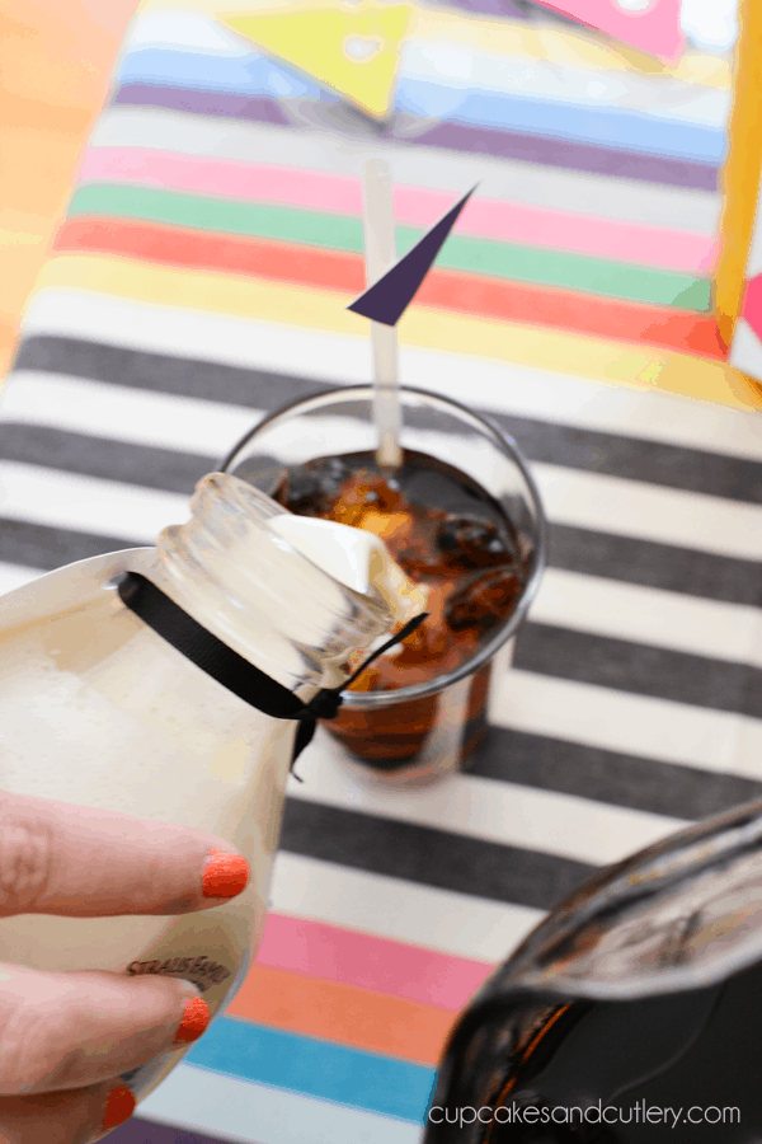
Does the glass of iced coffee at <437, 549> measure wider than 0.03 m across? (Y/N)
Y
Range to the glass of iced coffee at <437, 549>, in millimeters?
Somewhere near 414 mm.
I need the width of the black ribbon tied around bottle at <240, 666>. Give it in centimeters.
About 0.8 cm.
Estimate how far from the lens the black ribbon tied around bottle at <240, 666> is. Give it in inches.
It's about 12.9 in away.
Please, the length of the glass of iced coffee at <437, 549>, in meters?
My estimate is 0.110 m.
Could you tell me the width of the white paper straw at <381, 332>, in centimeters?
Something like 0.6 cm.
